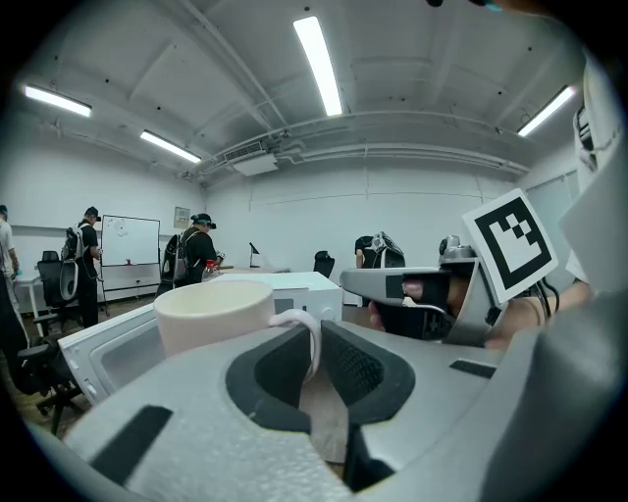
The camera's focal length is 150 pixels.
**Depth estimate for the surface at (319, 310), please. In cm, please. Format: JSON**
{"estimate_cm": 41}

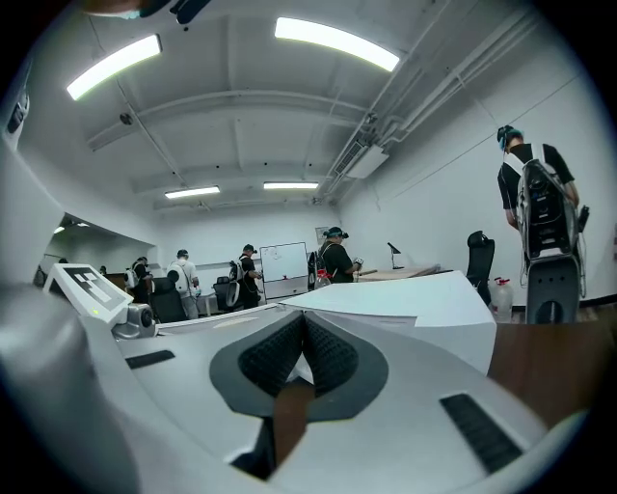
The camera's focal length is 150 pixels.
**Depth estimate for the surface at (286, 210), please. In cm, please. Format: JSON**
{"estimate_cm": 443}

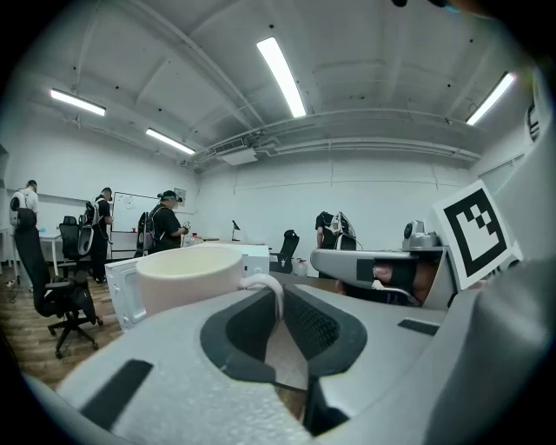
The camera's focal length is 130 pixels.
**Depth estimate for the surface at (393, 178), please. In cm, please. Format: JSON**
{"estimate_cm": 216}

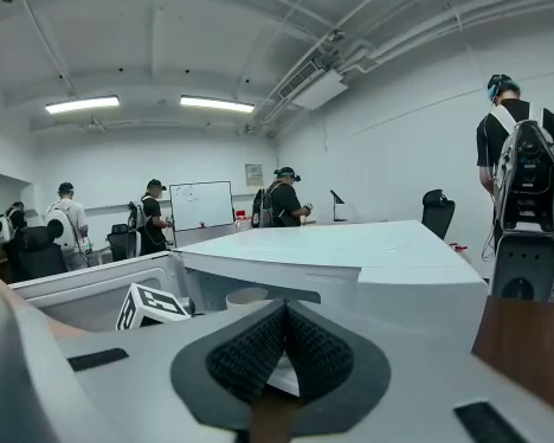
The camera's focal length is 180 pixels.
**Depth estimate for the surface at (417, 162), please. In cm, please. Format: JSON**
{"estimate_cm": 180}

